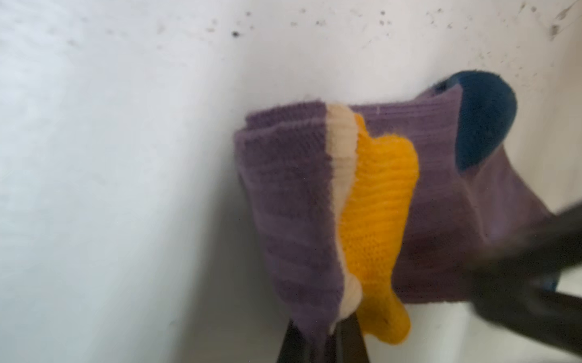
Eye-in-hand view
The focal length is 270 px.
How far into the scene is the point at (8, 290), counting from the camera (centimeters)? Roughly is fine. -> 7 centimeters.
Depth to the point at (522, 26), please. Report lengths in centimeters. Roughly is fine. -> 14 centimeters.
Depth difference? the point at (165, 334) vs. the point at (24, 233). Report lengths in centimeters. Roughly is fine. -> 2 centimeters.
